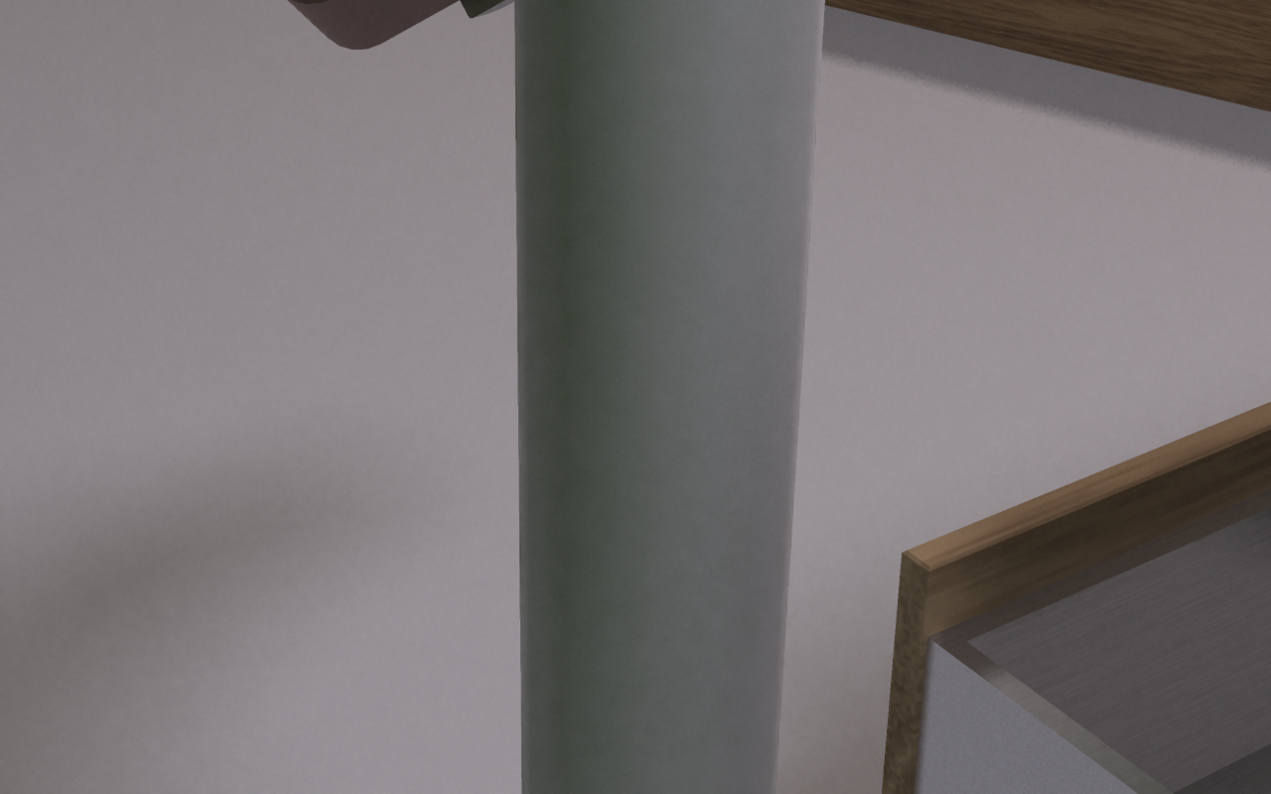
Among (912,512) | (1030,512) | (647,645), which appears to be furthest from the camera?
(912,512)

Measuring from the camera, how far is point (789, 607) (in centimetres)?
96.1

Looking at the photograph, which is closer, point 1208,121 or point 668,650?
point 668,650

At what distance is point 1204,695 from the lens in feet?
2.692

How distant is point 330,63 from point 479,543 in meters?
0.502

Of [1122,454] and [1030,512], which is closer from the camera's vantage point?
[1030,512]

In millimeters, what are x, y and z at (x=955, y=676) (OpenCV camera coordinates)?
(94, 82, 725)

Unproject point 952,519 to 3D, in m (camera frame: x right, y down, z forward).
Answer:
(0.130, 0.050, 1.017)

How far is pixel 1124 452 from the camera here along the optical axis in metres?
1.064

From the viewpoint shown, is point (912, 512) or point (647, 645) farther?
point (912, 512)

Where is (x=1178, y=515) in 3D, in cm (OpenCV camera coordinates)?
(17.1, 3.7, 78.1)

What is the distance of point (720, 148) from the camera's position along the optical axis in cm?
41.7

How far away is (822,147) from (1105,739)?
58.7cm

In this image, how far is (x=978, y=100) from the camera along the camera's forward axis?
4.546ft

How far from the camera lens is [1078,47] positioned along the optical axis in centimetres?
142.6

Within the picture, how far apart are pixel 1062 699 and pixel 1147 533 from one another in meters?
0.058

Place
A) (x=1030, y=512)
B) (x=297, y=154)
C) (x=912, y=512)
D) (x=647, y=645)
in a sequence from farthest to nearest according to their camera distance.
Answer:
(x=297, y=154) > (x=912, y=512) > (x=1030, y=512) > (x=647, y=645)

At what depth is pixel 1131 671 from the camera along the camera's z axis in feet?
2.587

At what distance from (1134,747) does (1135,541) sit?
7.9 centimetres

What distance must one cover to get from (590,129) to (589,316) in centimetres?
3.6

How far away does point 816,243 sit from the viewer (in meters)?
1.230

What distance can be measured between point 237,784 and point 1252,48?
0.768 metres

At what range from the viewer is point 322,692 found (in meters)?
0.911
